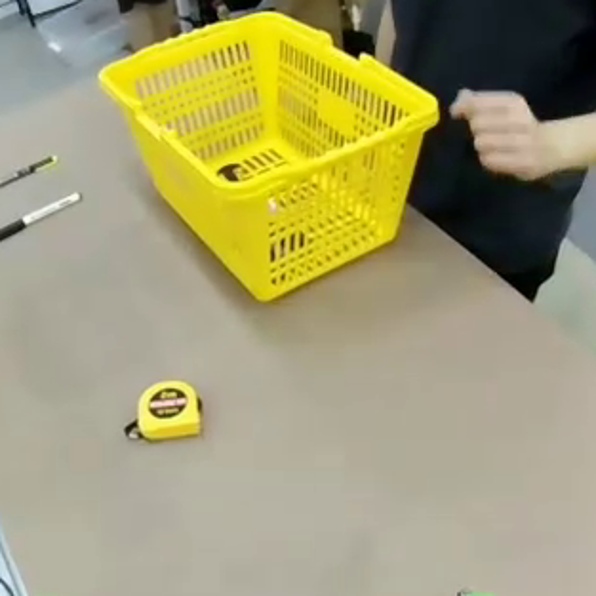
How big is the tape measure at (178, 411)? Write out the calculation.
Actual span ≈ 6.3 cm
Edge pixels: (138, 411), (200, 411)
Apparent span = 200 − 138 = 62 px
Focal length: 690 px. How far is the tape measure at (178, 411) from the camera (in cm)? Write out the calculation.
Distance from the camera = focal length × actual span ÷ apparent span = 690 × 6.3 ÷ 62 = 70.1 cm
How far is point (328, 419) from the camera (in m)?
0.659
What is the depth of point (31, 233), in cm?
89.6
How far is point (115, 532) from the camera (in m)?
0.614
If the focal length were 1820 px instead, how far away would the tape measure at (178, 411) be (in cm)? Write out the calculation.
Distance from the camera = focal length × actual span ÷ apparent span = 1820 × 6.3 ÷ 62 = 184.9 cm
